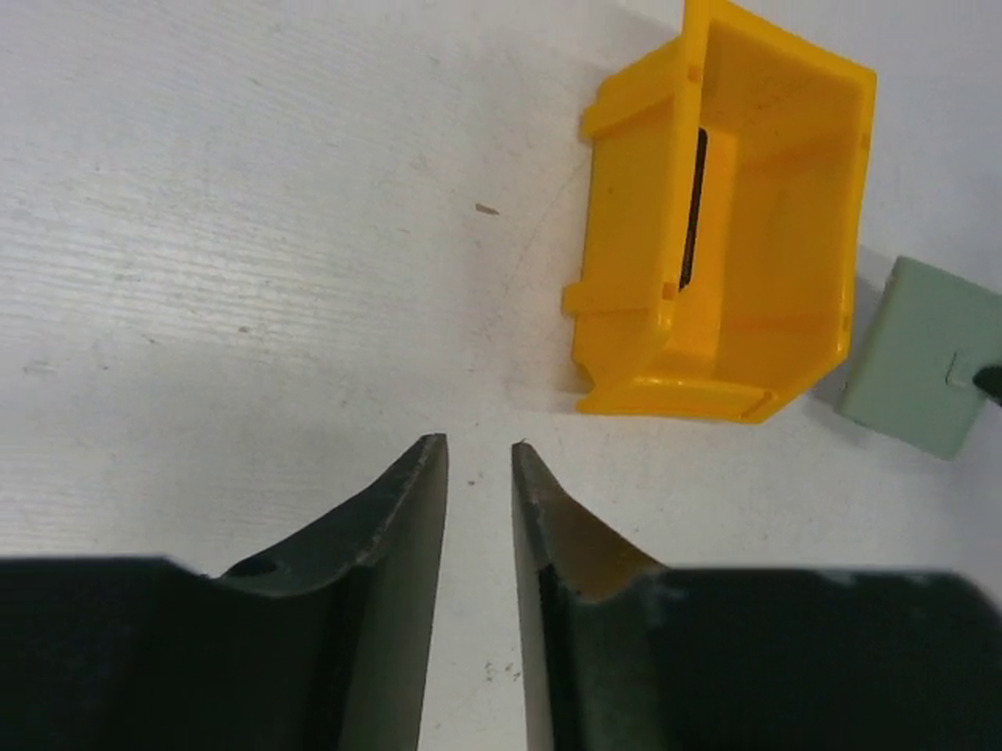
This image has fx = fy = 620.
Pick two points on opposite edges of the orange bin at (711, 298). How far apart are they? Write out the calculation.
Actual size ≈ 12.9 cm
Opposite edges: (591, 199), (857, 227)
Size in the image = sqrt((857 - 591)^2 + (227 - 199)^2) = 267 px
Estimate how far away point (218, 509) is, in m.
0.251
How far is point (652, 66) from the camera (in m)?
0.277
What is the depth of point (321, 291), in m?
0.264
